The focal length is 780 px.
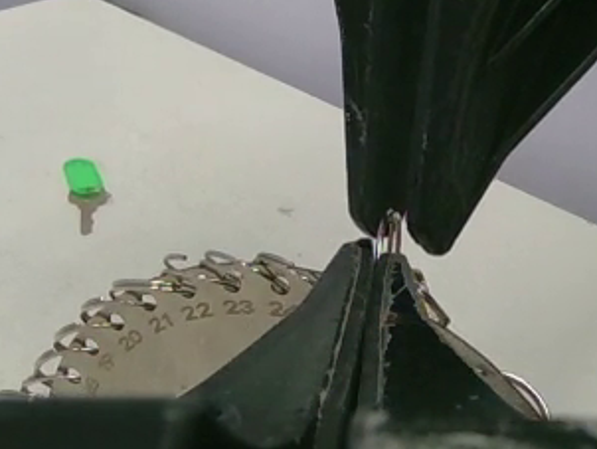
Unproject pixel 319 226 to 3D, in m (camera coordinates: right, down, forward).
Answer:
(0.017, 0.001, 0.589)

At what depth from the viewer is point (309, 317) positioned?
108 mm

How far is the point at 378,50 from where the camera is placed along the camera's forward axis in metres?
0.148

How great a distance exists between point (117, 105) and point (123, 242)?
7.29 inches

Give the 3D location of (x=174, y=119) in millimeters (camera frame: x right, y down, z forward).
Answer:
(-103, -90, 676)

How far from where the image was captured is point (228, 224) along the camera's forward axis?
57.3 cm

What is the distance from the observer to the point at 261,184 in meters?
0.621

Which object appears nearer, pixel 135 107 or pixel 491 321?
pixel 491 321

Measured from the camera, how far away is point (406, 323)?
104 mm

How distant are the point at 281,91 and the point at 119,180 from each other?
0.718 ft

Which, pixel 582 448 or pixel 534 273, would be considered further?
pixel 534 273

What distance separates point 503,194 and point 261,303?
1.761 feet

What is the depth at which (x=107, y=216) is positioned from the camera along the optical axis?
0.557 metres

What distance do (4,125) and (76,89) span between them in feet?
0.266

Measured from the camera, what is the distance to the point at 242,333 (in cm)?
17.9

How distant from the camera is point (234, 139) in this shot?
2.196 feet

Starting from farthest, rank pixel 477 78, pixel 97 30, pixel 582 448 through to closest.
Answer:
pixel 97 30 > pixel 477 78 > pixel 582 448

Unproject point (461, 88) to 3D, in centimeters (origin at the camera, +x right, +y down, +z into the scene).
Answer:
(3.0, -2.5, 14.0)

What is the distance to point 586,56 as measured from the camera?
0.552ft

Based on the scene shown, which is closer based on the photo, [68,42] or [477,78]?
[477,78]

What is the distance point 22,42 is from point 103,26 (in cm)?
8.8

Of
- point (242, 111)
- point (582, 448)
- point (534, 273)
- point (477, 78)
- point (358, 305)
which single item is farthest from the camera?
point (242, 111)

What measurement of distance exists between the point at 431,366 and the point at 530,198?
24.47 inches
